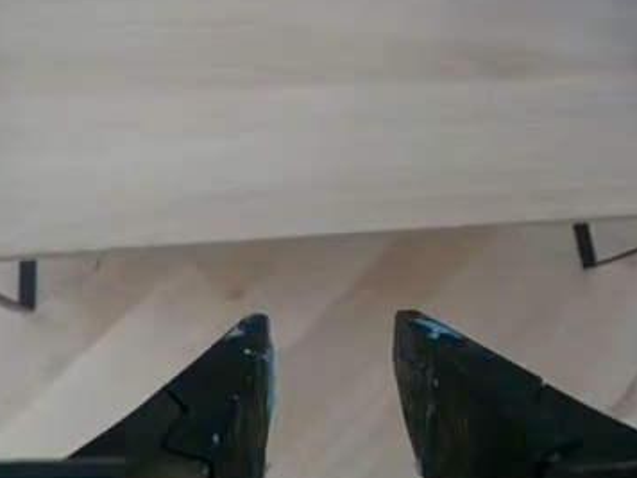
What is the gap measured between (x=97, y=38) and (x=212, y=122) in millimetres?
74

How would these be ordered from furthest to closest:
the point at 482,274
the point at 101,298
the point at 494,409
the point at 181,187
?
1. the point at 482,274
2. the point at 101,298
3. the point at 181,187
4. the point at 494,409

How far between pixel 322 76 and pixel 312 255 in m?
0.158

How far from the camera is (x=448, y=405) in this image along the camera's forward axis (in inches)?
3.22

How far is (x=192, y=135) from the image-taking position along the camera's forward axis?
0.277 meters

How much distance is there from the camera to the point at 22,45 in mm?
277

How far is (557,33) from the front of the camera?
12.47 inches

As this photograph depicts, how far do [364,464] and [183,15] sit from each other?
300mm

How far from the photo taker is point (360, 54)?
0.300 m

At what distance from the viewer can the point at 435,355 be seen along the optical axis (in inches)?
3.41

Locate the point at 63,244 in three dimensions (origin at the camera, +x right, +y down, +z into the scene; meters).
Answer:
(-0.117, 0.002, 0.256)

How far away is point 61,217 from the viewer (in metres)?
0.259

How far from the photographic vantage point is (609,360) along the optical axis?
1.407 feet

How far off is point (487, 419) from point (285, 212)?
0.209m

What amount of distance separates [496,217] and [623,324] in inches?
8.46

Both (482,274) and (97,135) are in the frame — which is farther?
(482,274)

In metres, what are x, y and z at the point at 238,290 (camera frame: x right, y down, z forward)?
(-0.057, 0.037, 0.408)

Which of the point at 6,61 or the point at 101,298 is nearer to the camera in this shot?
the point at 6,61

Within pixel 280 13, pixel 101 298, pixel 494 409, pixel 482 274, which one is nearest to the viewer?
pixel 494 409

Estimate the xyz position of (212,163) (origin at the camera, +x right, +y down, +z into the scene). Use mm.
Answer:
(-51, -36, 275)

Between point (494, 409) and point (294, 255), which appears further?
point (294, 255)

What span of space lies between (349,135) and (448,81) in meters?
0.061

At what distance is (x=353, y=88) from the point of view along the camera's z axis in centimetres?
29.4
